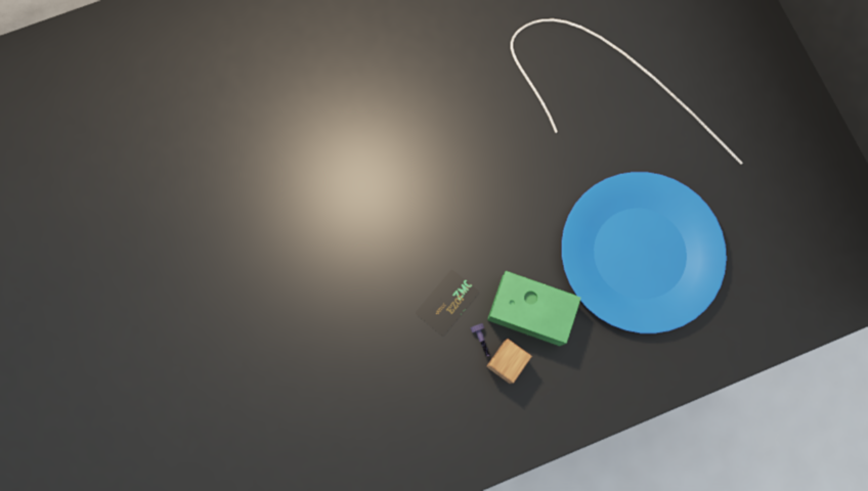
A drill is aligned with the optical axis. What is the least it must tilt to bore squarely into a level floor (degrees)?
12
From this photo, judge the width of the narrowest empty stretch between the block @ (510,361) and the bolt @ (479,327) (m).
0.005
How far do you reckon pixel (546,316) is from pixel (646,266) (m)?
0.186
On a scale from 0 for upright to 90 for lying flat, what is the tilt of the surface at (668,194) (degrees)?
67
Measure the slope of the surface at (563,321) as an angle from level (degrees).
0
